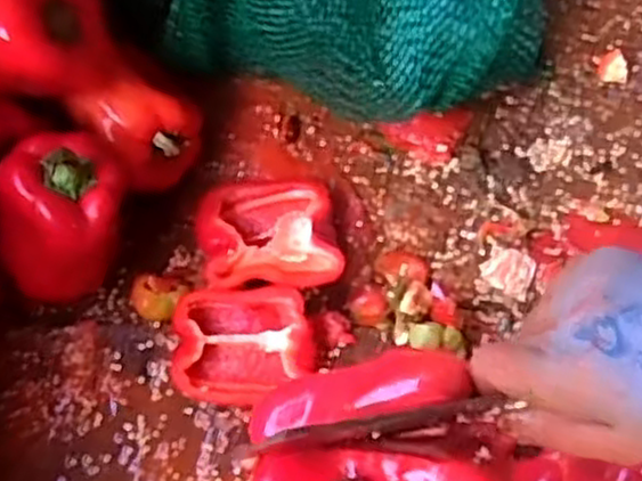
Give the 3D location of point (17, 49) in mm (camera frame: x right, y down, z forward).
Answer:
(-167, -105, 462)

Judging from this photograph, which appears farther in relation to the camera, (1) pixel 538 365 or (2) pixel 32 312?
(2) pixel 32 312

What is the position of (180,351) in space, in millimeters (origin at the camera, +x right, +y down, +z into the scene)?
(-89, 70, 521)

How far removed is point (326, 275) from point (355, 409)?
0.196 metres

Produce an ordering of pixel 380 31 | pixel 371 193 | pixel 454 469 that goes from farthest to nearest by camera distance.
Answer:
1. pixel 371 193
2. pixel 380 31
3. pixel 454 469

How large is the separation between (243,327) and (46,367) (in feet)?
0.438

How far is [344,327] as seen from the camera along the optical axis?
543mm

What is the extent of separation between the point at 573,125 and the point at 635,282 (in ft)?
0.923

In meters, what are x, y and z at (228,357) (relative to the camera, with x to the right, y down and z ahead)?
(-0.059, 0.075, 0.532)

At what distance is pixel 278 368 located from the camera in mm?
531

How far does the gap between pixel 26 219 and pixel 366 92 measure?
0.223 m

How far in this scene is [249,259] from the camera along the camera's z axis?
544mm

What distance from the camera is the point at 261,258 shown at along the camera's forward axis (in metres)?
0.546

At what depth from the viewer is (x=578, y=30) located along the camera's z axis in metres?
0.635

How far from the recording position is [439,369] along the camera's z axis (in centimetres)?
35.1

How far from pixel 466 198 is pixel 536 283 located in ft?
0.248

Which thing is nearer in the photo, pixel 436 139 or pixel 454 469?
pixel 454 469

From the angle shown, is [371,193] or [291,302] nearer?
[291,302]

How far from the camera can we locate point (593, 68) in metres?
0.625

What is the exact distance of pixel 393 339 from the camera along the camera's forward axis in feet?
1.780

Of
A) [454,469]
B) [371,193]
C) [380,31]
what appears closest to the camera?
[454,469]

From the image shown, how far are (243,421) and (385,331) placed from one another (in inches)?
4.31

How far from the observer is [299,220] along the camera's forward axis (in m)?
0.556
